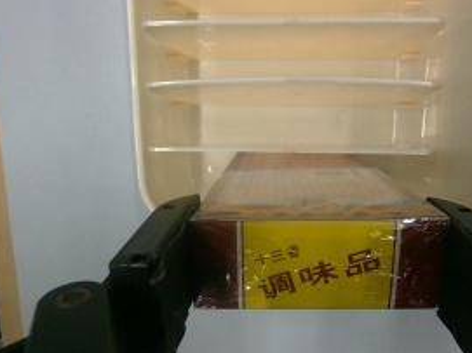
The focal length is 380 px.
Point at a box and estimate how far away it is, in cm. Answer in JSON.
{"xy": [317, 237], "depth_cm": 7.2}
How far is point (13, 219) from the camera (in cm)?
24.3
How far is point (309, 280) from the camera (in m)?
0.07
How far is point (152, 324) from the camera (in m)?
0.07
